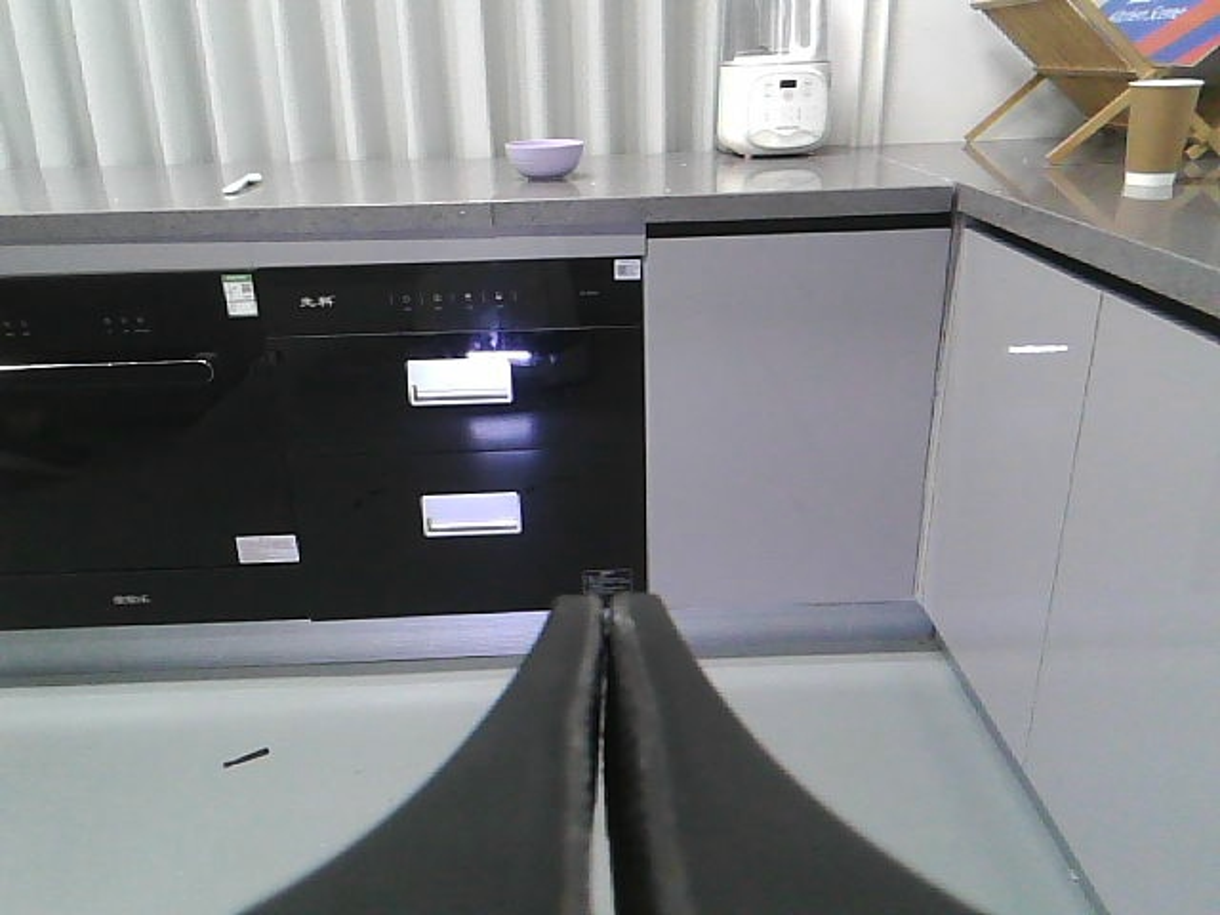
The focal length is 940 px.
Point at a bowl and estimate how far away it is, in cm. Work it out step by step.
Pixel: (548, 157)
Endpoints: (509, 160), (580, 160)
Span in pixels = 580 − 509 = 71 px
Actual span ≈ 12.0 cm
Depth = focal length × actual span ÷ span in pixels = 940 × 12.0 ÷ 71 = 158.9 cm
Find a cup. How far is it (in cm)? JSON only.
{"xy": [1163, 130], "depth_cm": 122.4}
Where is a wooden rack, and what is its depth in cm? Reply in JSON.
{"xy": [1068, 65], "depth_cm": 170.2}
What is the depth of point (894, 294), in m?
1.446
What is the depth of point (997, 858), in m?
1.244
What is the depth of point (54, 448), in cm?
147.7
